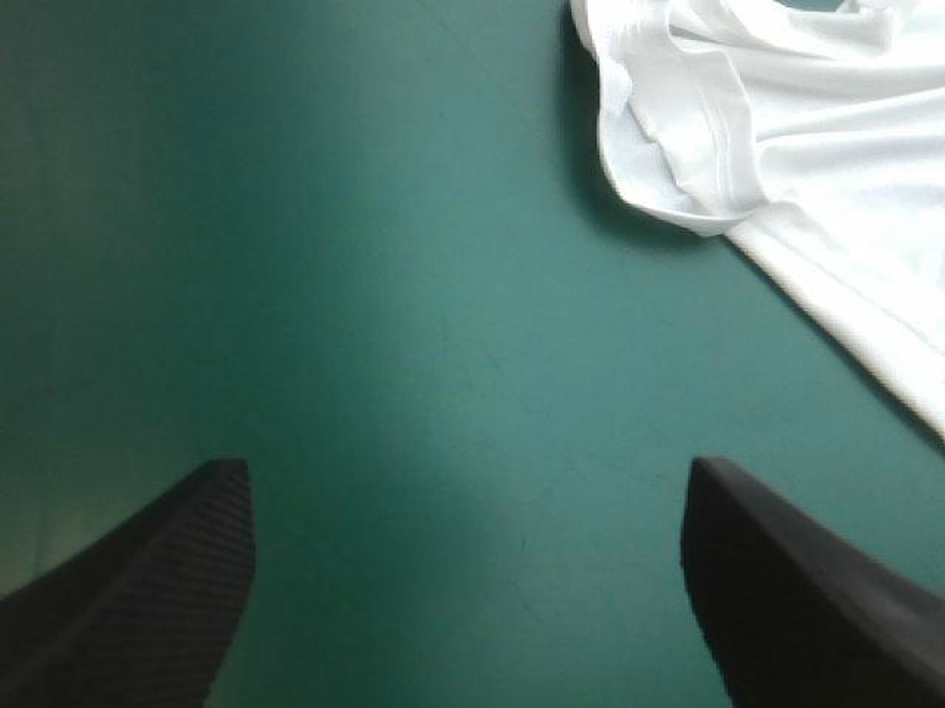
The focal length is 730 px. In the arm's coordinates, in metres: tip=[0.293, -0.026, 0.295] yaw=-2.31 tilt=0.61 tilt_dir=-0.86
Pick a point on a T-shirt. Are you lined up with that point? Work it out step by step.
T-shirt: pixel (798, 133)
Going straight down, the gripper lands at: (431, 502)
Gap right in the image ≈ 0.197 m
Gap up in the image ≈ 0.186 m
Image right, in the arm's axes = (cos(yaw), sin(yaw)) = (cos(-2.31), sin(-2.31)) = (-0.674, -0.739)
Image up, in the arm's axes = (-sin(yaw), cos(yaw)) = (0.739, -0.674)
Move = gap right × image right + gap up × image up = 0.197 × (-0.674, -0.739) + 0.186 × (0.739, -0.674) = (0.005, -0.271) m
Goal = tip + move = (0.293, -0.026) + (0.005, -0.271) = (0.298, -0.297) m
Distance to move = √(0.005² + (-0.271)²) = 0.271 m
Lined up (within 0.02 m)? 0.271 ≥ 0.02, so no
